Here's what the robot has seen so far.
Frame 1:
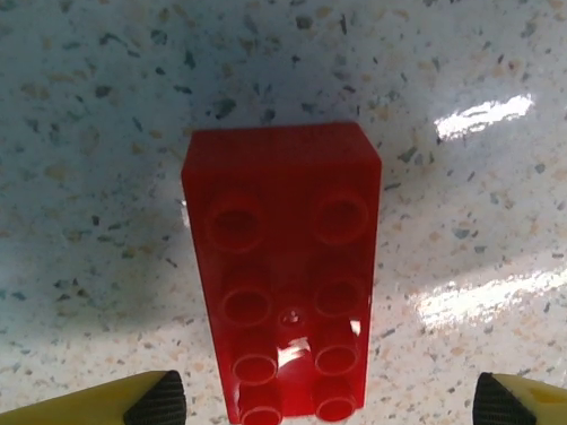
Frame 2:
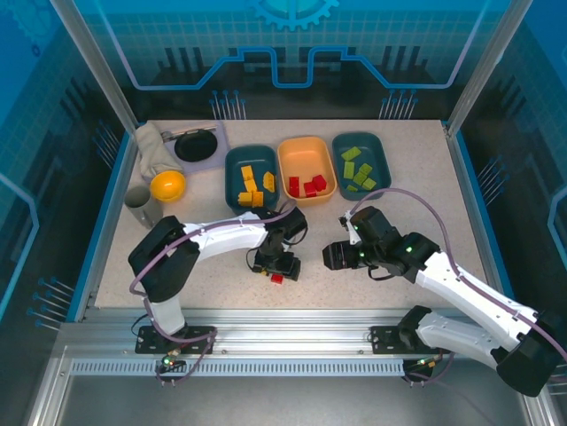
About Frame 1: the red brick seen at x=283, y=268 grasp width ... 3 centimetres.
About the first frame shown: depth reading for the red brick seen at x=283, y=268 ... 8 centimetres.
